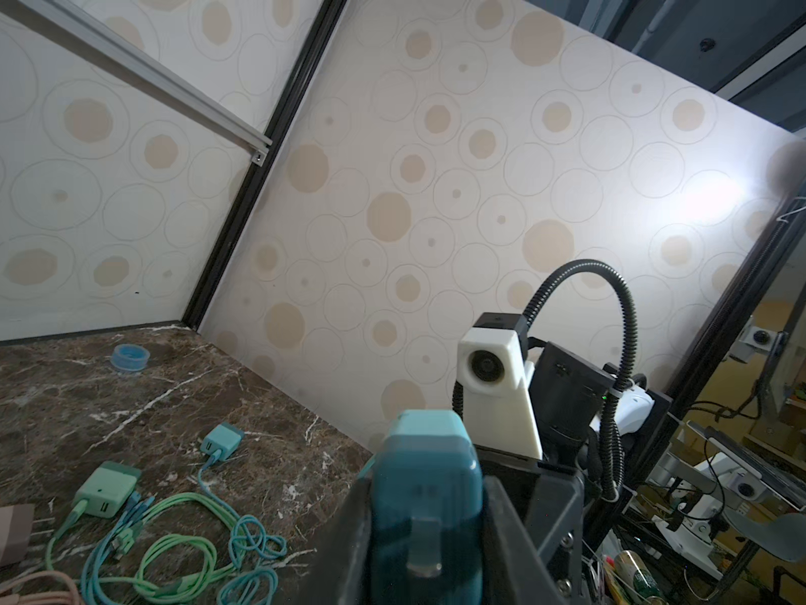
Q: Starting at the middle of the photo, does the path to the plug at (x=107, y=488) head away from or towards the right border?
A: away from
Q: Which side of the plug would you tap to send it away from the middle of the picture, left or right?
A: right
